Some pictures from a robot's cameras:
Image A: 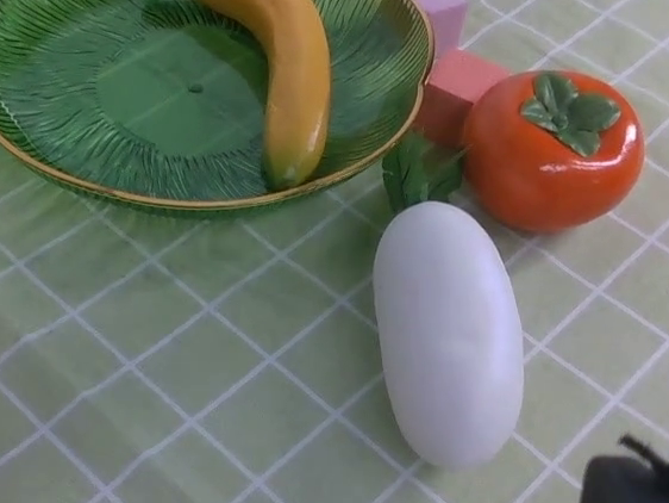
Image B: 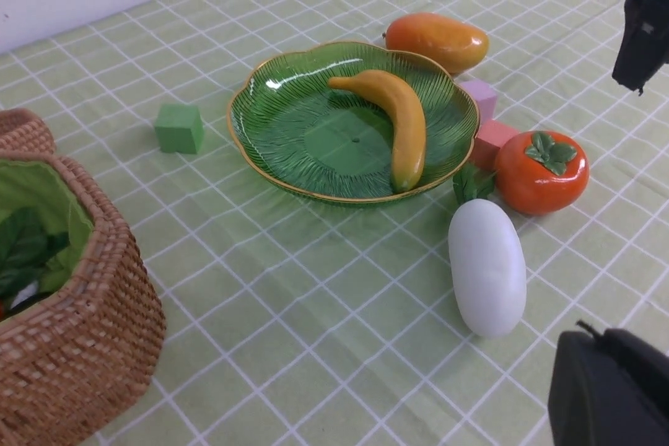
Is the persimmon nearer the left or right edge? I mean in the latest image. right
